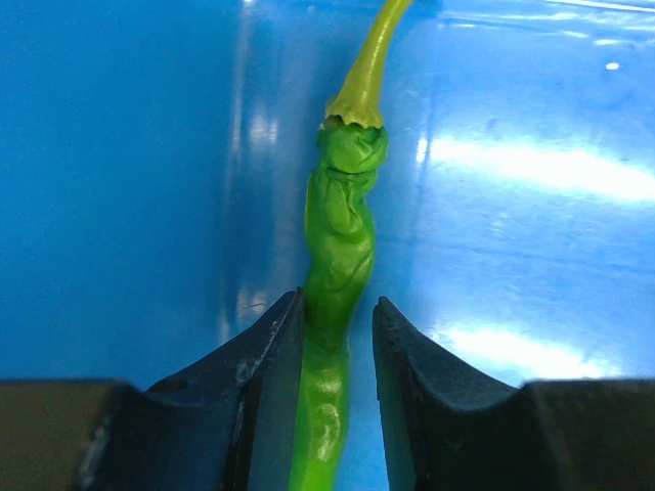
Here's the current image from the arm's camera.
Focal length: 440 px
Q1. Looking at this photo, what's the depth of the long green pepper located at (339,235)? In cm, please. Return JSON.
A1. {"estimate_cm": 13.4}

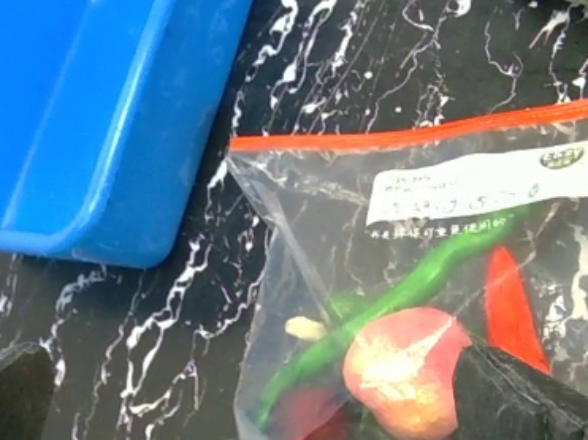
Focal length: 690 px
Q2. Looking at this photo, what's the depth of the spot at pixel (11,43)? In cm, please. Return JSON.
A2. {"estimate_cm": 73.9}

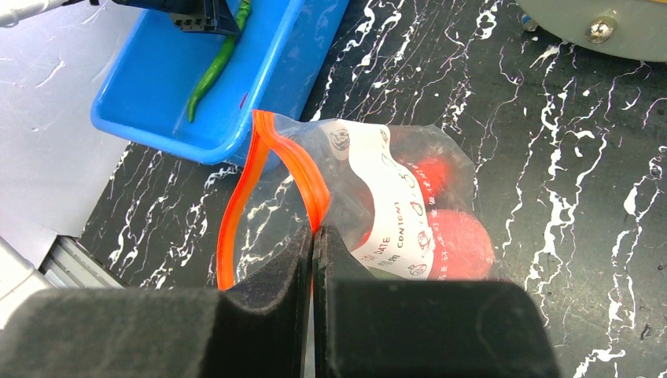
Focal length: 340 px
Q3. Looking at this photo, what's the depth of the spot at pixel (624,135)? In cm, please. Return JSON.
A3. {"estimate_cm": 32.9}

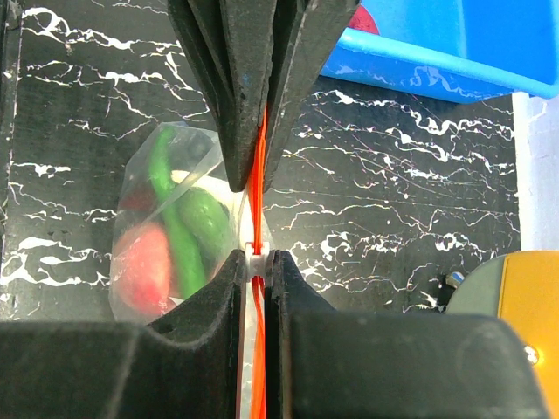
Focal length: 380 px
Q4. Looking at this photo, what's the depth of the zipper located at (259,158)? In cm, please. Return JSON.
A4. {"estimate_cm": 13.1}

